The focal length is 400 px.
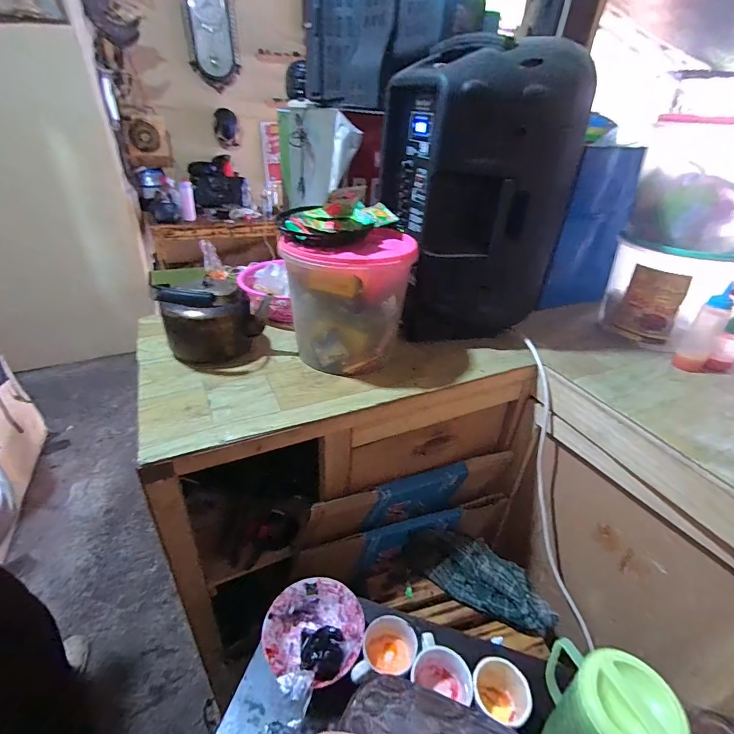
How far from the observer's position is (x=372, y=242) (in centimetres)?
91.0

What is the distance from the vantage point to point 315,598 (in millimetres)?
689

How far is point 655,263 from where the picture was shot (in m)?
0.904

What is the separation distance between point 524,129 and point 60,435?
272.4cm

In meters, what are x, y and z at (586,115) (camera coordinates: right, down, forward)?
(0.396, -0.453, 0.715)

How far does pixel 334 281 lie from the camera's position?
2.281ft

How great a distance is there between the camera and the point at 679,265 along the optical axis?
34.50 inches

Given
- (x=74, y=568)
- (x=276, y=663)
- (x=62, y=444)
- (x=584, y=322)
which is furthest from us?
(x=62, y=444)

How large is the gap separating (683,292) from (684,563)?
0.562 metres

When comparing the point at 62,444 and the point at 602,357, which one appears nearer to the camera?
the point at 602,357

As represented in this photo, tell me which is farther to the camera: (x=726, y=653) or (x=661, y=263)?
(x=661, y=263)

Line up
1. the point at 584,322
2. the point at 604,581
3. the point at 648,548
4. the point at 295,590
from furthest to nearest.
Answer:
1. the point at 584,322
2. the point at 604,581
3. the point at 648,548
4. the point at 295,590

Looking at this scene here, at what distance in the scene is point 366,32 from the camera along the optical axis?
1.179 metres

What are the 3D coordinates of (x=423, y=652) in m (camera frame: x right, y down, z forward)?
(0.085, 0.428, 0.595)

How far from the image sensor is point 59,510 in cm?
179.7

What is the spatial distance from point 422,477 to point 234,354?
48.2 centimetres

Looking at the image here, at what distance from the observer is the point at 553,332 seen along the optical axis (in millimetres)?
1029

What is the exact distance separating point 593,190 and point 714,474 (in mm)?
846

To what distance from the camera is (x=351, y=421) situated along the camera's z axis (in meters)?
0.718

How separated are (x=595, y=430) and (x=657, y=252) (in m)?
0.455

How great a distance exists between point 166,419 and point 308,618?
1.366 ft

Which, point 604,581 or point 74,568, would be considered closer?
point 604,581

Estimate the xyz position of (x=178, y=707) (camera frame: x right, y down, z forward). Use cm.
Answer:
(-57.4, 104.0, 120.9)
